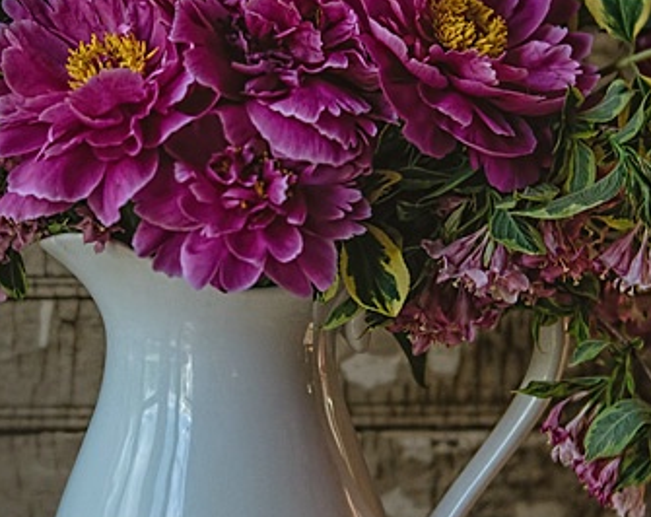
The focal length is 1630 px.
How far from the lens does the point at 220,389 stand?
2.58 feet

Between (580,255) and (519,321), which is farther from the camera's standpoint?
(519,321)

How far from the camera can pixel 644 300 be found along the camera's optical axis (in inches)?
33.4

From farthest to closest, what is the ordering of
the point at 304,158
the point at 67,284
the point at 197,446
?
the point at 67,284 > the point at 197,446 > the point at 304,158

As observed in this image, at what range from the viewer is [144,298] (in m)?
0.79

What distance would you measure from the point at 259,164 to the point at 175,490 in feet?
0.63

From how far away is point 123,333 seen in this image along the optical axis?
81 cm

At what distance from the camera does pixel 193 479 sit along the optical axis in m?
0.78

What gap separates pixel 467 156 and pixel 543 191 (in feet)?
0.14

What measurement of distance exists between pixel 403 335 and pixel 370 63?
0.56 ft

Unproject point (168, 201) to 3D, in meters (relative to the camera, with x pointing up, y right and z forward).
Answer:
(0.02, -0.07, 0.67)

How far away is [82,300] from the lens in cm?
117

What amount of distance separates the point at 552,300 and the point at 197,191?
0.68 ft

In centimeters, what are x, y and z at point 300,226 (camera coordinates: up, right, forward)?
(1, -1, 67)

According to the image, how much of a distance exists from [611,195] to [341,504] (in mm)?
220

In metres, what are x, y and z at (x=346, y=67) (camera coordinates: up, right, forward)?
(0.08, 0.01, 0.68)

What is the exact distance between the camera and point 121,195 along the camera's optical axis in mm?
653

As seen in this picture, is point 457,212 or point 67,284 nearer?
point 457,212

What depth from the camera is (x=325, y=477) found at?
0.80 m

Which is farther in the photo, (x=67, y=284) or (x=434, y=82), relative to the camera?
(x=67, y=284)

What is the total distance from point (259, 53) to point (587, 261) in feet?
0.57

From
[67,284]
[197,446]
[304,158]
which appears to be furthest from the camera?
[67,284]

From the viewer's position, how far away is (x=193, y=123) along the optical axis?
2.24 ft
